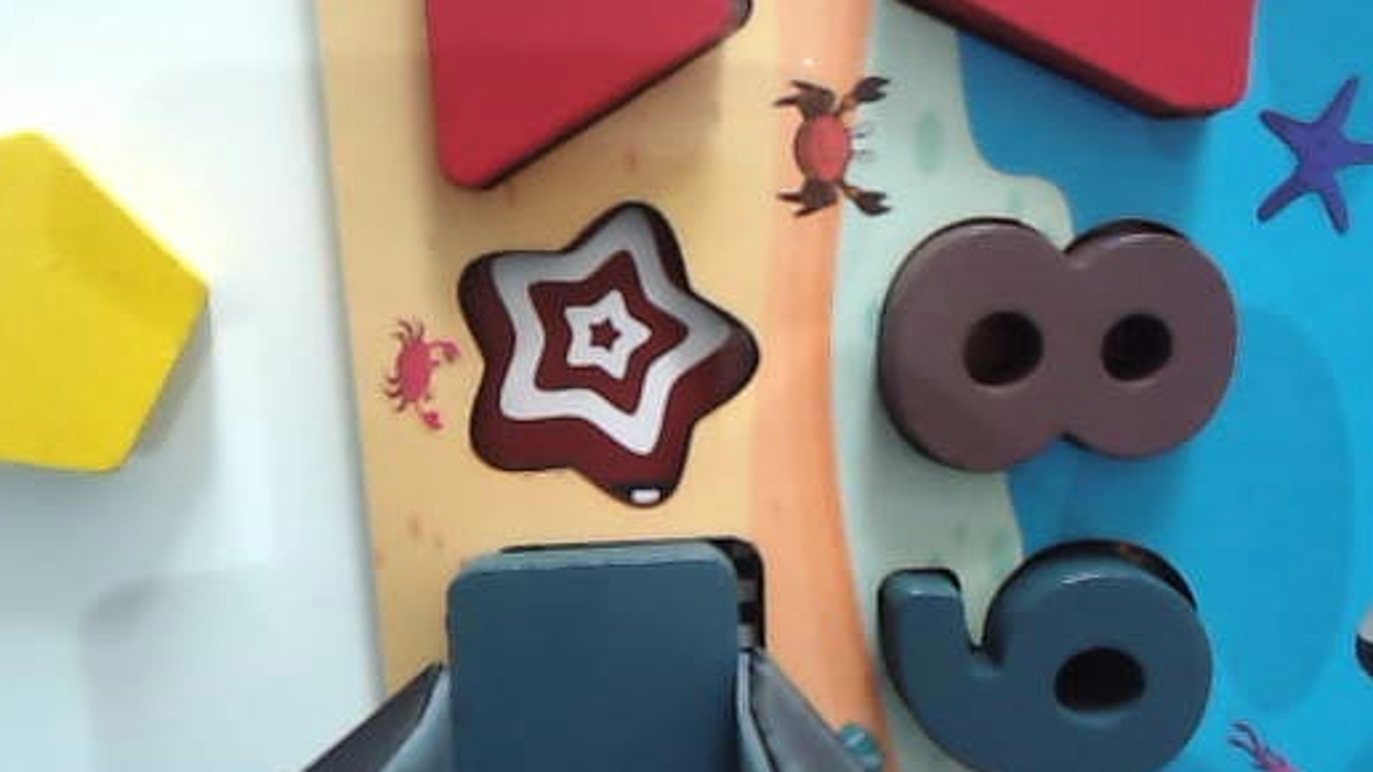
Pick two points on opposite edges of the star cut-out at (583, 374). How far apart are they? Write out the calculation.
Physical span ≈ 3.3 cm
Opposite edges: (471, 416), (733, 319)
Span in pixels = √((733 − 471)² + (416 − 319)²) = 279 px
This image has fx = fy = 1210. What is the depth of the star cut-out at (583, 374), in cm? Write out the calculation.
Depth = focal length × physical span ÷ span in pixels = 1210 × 3.3 ÷ 279 = 14.3 cm
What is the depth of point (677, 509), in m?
0.14
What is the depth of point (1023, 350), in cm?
13.7
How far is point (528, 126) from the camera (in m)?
0.13
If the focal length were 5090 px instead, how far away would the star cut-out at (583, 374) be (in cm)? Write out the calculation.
Depth = focal length × physical span ÷ span in pixels = 5090 × 3.3 ÷ 279 = 60.2 cm
